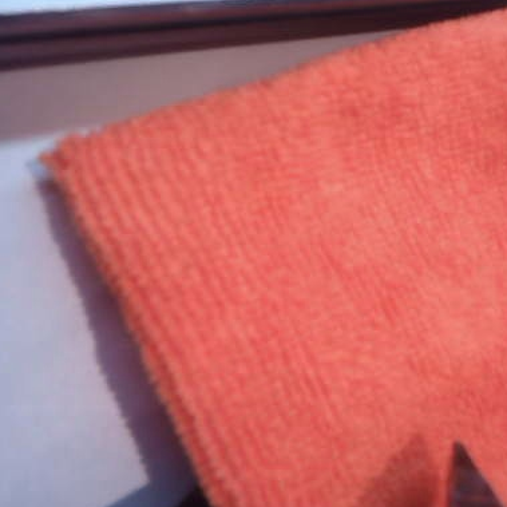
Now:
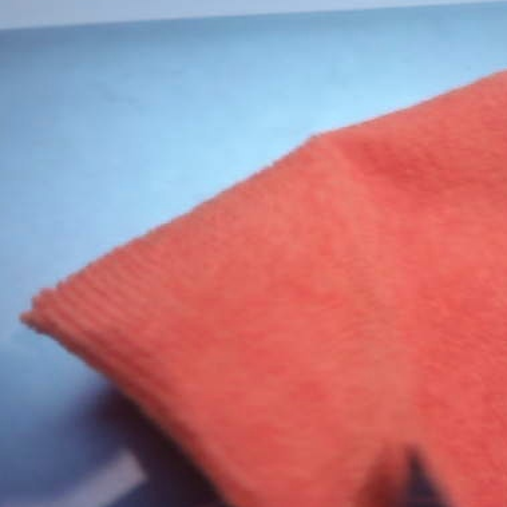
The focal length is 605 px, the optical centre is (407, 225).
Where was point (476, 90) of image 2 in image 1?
moved
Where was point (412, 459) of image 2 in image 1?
moved
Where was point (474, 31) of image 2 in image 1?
out of view
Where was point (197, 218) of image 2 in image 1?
moved
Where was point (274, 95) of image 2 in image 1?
out of view
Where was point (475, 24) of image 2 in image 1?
out of view
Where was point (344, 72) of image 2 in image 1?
out of view
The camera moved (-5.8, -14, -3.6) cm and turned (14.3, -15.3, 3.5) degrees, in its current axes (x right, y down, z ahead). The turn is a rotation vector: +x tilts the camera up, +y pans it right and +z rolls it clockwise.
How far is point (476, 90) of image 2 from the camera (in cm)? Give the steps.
In image 1: it moved, so can't triangulate
Estimated depth ~ 18.9 cm
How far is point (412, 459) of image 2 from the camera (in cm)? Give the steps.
In image 1: it moved, so can't triangulate
Estimated depth ~ 13.4 cm
